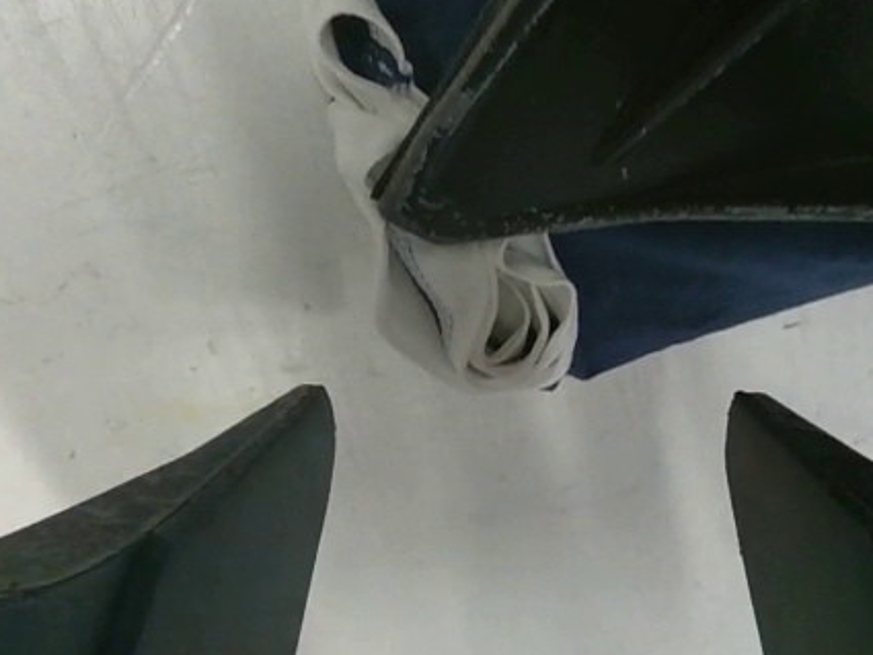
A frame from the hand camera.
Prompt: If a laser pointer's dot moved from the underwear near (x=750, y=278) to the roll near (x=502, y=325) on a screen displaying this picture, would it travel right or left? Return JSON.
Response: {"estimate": "left"}

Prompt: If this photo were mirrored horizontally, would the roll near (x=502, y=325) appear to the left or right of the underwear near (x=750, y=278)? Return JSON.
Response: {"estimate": "right"}

